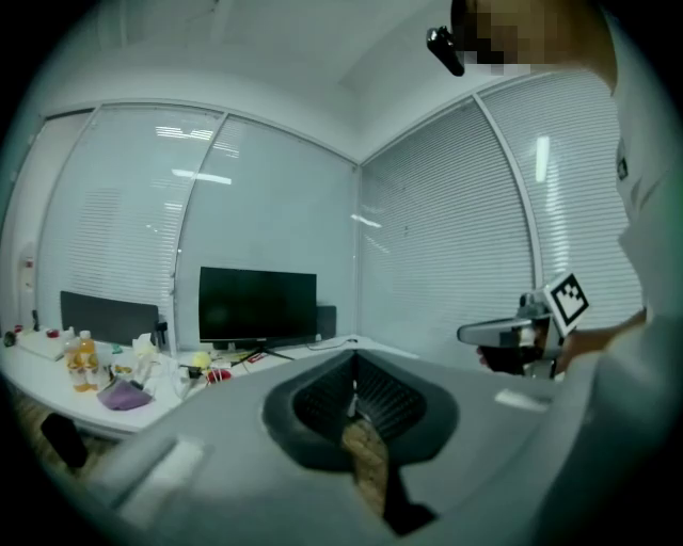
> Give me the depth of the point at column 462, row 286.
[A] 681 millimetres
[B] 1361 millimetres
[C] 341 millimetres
A
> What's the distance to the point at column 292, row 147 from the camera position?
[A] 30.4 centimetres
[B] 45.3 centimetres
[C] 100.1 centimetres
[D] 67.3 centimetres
C
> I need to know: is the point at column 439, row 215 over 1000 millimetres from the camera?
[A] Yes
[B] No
B
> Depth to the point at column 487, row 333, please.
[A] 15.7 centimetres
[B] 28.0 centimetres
A
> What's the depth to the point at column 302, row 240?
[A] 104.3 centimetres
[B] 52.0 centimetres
A
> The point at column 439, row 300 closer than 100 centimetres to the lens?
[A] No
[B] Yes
B
